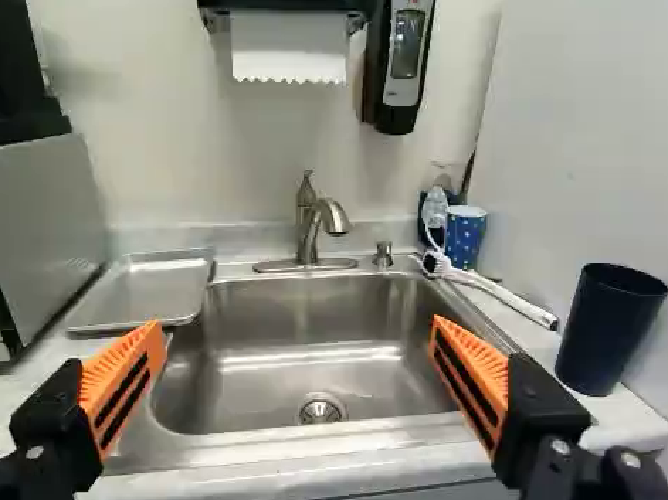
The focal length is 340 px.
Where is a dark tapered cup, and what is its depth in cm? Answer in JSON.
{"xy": [610, 327], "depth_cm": 41.6}
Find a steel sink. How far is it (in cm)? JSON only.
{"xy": [309, 333], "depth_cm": 83.0}
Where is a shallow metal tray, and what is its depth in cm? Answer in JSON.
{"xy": [146, 291], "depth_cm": 72.5}
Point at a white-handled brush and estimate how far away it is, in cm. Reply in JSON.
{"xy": [507, 299], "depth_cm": 66.6}
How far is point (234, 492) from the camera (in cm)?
36.4
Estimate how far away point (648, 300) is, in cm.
38.8
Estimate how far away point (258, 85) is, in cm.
76.8
